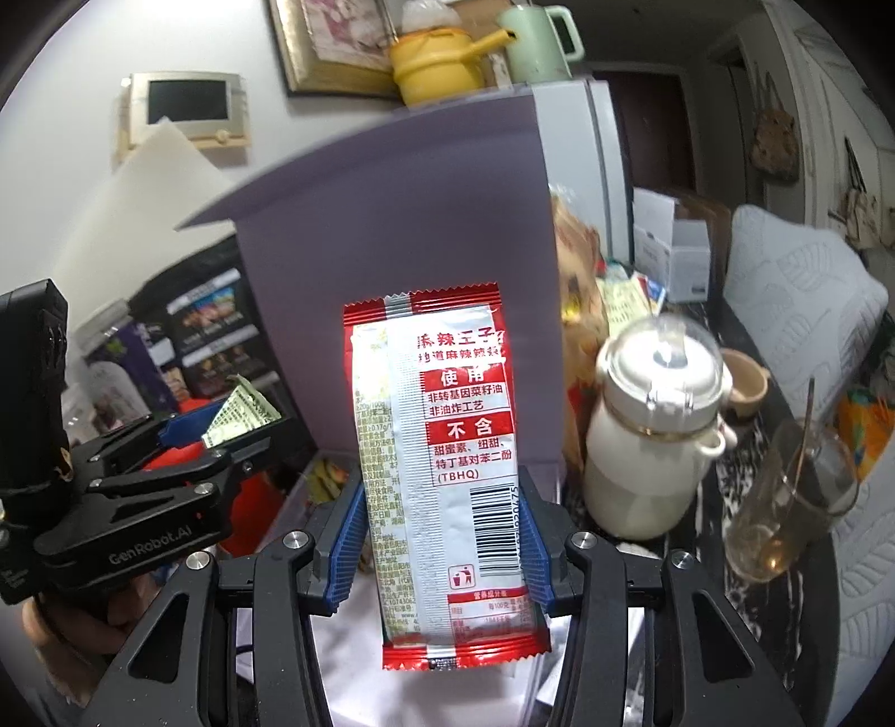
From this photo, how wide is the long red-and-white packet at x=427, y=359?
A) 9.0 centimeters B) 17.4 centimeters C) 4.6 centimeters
C
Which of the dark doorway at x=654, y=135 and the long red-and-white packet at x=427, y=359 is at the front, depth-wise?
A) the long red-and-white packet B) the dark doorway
A
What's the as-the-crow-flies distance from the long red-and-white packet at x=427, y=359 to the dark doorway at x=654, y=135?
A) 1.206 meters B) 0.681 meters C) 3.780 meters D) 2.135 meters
C
